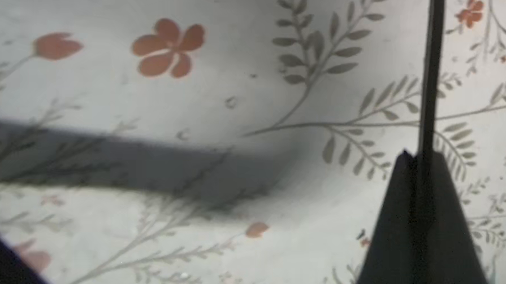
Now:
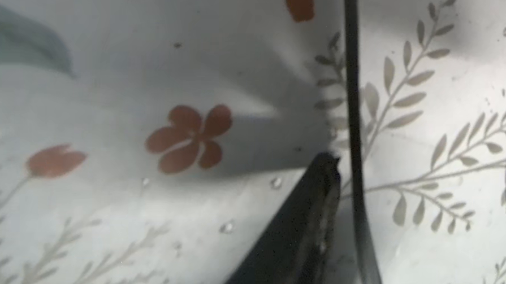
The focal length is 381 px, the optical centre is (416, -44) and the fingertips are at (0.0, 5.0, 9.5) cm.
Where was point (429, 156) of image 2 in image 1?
[359, 105]
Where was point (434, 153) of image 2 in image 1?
[363, 102]
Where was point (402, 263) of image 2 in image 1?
[326, 200]
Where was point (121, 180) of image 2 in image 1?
[105, 74]
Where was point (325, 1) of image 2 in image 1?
out of view
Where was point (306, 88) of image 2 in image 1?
[267, 24]
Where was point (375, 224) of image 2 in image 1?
[306, 157]
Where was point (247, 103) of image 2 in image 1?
[218, 28]
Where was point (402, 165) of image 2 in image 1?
[335, 108]
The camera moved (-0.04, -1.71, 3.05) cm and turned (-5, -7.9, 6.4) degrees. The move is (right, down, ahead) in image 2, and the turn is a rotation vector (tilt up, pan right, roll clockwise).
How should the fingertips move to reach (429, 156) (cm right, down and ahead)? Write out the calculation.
Match in image 1: (359, 105)
Lens distortion: small
With the camera's turn undone = (359, 105) rotated by (5, 7.9, -6.4) degrees = (427, 69)
Parallax in y = 69 − 156 = -87 px
Pixels from centre = 69 − (-44) = 113 px
Depth = (focal length × move down − pixels from centre × move ahead) / parallax = (381 × (-1.71) − 113 × 3.05) / (-87) = (-651.51 − 344.65) / (-87) = -996.16 / (-87) = 11.5 cm
Right of the camera ≈ 0.4 cm
Down from the camera ≈ 5.7 cm
Offset = (right, down, depth) − fingertips = (0.4, 5.7, 11.5) − (0.0, 5.0, 9.5) = (0.4, 0.7, 2.0) cm
Between the fingers? maybe
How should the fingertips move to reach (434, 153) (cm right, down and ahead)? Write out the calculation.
Match in image 1: (363, 102)
Lens distortion: small
With the camera's turn undone = (363, 102) rotated by (5, 7.9, -6.4) degrees = (431, 66)
Parallax in y = 66 − 153 = -87 px
Pixels from centre = 66 − (-44) = 110 px
Depth = (focal length × move down − pixels from centre × move ahead) / parallax = (381 × (-1.71) − 110 × 3.05) / (-87) = (-651.51 − 335.5) / (-87) = -987.01 / (-87) = 11.3 cm
Right of the camera ≈ 0.5 cm
Down from the camera ≈ 5.5 cm
Offset = (right, down, depth) − fingertips = (0.5, 5.5, 11.3) − (0.0, 5.0, 9.5) = (0.5, 0.5, 1.8) cm
Between the fingers? maybe
